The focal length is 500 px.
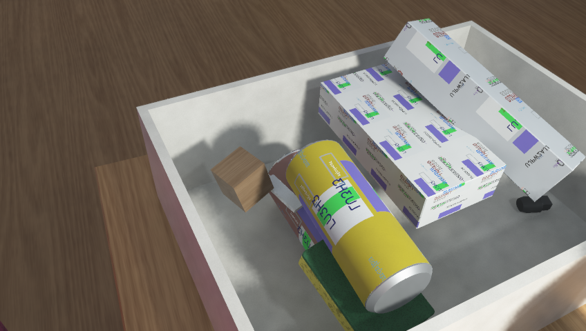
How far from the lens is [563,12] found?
7.808ft

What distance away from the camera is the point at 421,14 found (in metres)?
2.331

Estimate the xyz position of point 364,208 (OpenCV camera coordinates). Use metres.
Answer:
(0.050, 0.030, 0.352)

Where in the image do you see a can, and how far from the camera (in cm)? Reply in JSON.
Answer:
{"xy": [358, 227], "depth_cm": 34.4}

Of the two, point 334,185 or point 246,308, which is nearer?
point 334,185

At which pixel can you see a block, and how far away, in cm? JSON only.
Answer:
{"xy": [242, 178], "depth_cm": 42.3}

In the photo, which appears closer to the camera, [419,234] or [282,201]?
[282,201]

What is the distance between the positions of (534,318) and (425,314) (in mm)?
100

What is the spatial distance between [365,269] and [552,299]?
0.556 feet

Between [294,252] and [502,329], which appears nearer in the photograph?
[502,329]

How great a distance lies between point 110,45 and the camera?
2.065 metres

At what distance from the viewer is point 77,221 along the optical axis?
4.579 feet

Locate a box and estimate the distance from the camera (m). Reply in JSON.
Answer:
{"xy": [483, 107], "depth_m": 0.435}

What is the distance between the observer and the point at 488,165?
16.63 inches

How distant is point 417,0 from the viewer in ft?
7.982

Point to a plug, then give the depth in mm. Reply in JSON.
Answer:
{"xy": [285, 194], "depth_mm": 457}

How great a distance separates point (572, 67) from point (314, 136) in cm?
185.2

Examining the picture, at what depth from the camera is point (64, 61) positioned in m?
1.972

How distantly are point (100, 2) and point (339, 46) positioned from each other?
115.0 cm

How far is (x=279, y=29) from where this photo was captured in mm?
2193

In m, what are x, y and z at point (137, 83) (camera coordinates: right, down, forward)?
(-0.584, -0.307, 1.876)
